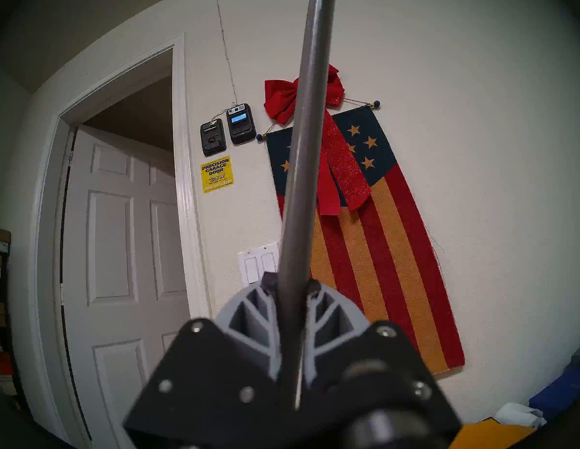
### How much extra distance from the camera does the surface at <101, 60> have compared with the surface at <218, 175> in cm? No need to be exact. Return JSON.
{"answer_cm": 9}

### How much extra distance from the camera does the surface at <119, 161> have compared with the surface at <468, 144> in cm? No need to be exact. Return JSON.
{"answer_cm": 10}

### How much extra distance from the camera does the surface at <228, 137> have compared with the surface at <452, 353> in cm? No need to be exact. Return JSON.
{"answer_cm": 8}

### Measure the straight-line distance from the surface at <119, 161> to the surface at <101, 60>. (Unit: cm) No need to be exact. Return JSON.
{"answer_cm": 20}

### 8 cm: is the surface at <485, 206> farther than that from the camera? Return JSON.
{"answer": true}

